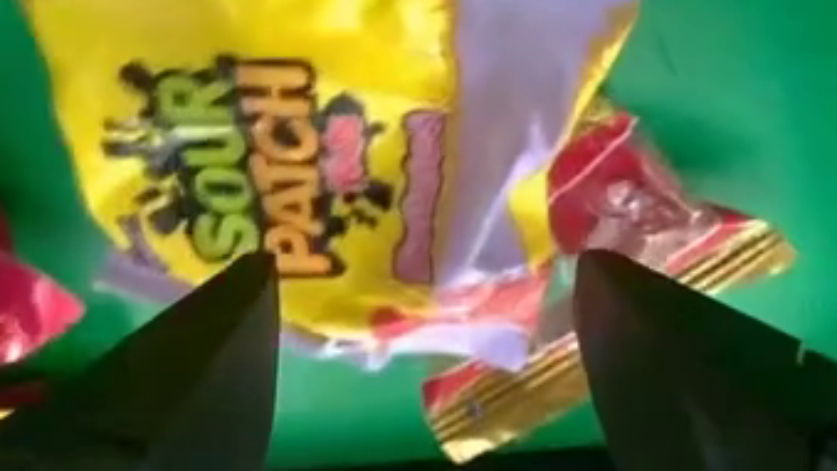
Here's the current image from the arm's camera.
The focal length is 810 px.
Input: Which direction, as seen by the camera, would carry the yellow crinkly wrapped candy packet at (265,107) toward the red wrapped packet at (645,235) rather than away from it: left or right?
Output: right
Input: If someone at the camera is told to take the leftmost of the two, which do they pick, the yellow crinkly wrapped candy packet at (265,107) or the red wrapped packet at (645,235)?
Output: the yellow crinkly wrapped candy packet
